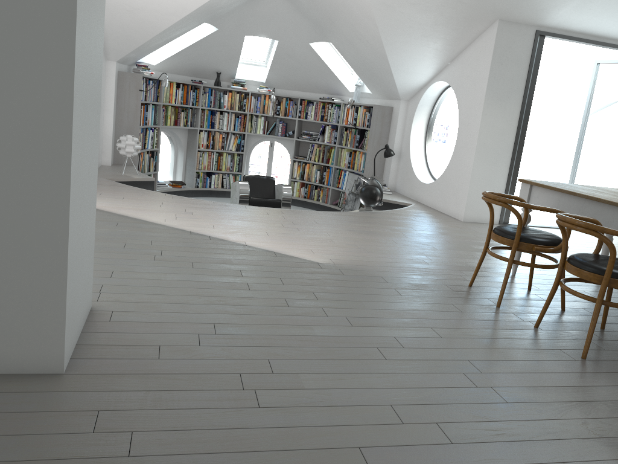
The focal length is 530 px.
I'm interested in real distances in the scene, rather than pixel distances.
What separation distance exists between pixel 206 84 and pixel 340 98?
2.52 metres

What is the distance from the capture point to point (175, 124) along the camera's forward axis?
9385 millimetres

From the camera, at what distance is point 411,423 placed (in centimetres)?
207

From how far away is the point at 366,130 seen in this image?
935 centimetres

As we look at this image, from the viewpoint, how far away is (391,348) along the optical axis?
2718mm

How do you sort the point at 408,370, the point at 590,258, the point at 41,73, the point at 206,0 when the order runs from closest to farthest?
the point at 41,73
the point at 408,370
the point at 590,258
the point at 206,0

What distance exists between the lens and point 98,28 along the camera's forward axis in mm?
2350

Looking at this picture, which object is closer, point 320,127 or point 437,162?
point 320,127

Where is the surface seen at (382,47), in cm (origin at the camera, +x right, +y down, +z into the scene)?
(97, -221, 703)

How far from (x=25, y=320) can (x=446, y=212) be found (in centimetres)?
594

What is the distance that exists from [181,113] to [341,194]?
10.5 ft

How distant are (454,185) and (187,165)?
5182 mm

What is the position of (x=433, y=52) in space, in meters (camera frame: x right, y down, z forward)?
(1.66, -2.16, 7.11)

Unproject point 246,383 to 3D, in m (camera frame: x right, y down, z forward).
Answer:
(-0.26, 0.69, 2.20)

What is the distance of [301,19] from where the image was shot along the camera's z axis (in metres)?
8.39

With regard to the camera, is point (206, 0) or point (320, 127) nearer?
point (206, 0)

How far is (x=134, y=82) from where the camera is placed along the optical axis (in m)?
7.87

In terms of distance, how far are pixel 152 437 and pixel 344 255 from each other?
2.77 metres

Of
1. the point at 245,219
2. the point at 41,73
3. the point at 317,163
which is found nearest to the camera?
the point at 41,73

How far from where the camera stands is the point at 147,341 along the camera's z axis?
2469mm

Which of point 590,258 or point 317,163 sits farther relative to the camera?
point 317,163

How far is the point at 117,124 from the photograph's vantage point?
7955 mm

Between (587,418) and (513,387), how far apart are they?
1.04 feet
